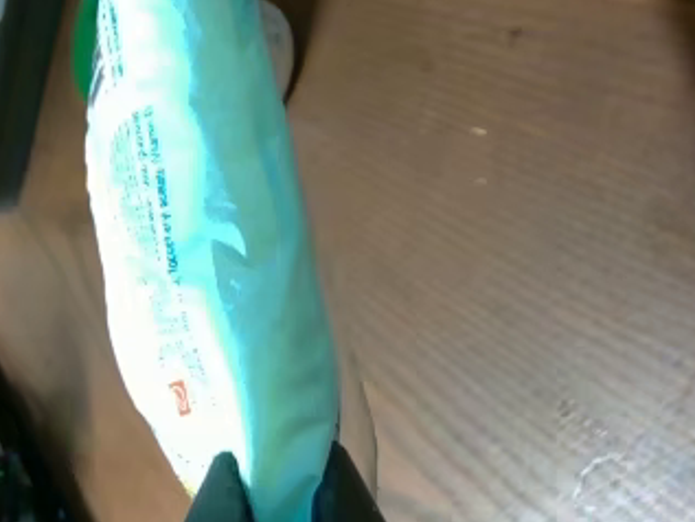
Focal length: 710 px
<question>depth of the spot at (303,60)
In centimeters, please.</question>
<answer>32.7 cm.</answer>
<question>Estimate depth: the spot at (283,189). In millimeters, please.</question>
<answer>90 mm.</answer>
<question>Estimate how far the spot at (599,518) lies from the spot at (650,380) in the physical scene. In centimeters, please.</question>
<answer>4.5 cm.</answer>
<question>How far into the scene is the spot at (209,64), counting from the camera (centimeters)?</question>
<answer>8.8 cm.</answer>
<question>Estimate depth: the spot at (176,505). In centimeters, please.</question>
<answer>38.4 cm.</answer>
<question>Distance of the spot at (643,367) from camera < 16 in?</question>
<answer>Yes.</answer>
